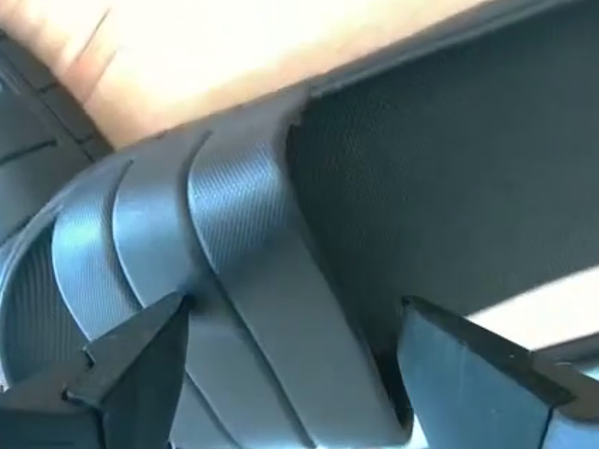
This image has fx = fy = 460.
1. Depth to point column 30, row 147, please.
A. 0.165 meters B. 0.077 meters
A
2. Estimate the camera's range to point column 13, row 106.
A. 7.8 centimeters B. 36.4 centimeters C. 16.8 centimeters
C
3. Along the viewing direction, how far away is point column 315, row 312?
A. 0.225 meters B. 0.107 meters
B
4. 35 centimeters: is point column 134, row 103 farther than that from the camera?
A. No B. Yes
A
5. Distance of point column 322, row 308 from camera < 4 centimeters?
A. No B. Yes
A
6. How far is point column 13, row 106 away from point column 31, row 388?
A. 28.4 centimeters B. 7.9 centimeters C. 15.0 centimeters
C
